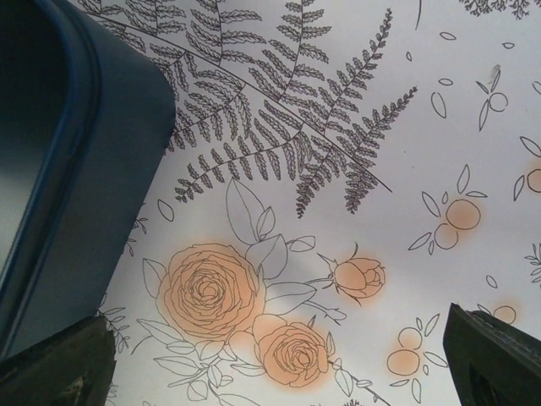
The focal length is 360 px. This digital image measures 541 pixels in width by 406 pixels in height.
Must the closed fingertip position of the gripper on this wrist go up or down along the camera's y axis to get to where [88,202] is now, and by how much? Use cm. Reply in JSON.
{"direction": "up", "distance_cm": 3.5}

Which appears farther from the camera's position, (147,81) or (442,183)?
(442,183)

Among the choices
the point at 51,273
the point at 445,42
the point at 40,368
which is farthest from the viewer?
the point at 445,42

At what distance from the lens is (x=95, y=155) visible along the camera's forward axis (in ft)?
0.306

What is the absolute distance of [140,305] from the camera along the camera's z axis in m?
0.143

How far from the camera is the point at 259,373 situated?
14.3 cm

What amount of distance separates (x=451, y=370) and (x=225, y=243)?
8.4 centimetres

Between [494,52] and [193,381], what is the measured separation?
167 millimetres

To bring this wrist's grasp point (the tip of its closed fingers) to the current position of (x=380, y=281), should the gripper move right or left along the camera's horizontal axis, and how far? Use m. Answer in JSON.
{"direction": "right", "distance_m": 0.038}

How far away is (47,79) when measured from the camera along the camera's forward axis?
130mm

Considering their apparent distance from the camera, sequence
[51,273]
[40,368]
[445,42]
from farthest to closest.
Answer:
[445,42] > [51,273] > [40,368]

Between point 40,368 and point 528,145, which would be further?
point 528,145

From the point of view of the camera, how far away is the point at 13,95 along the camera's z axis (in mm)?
132

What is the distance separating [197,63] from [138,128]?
0.124ft

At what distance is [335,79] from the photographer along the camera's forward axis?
0.129 metres

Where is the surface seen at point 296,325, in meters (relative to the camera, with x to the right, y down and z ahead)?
(0.010, 0.047, 0.140)

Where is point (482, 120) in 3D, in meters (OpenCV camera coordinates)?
(0.076, -0.030, 0.128)

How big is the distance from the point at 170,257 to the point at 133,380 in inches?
2.12

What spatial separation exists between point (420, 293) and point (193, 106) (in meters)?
0.110

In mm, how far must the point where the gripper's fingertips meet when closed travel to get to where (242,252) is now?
48

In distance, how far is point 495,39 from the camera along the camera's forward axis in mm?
125

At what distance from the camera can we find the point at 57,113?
132 millimetres

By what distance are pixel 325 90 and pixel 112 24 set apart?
0.080m

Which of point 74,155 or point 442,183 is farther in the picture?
point 442,183

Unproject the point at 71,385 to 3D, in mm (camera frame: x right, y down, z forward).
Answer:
(-44, 41, 81)

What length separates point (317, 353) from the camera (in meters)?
0.141

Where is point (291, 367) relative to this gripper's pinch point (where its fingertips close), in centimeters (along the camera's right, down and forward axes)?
(0.4, 3.0, 4.7)
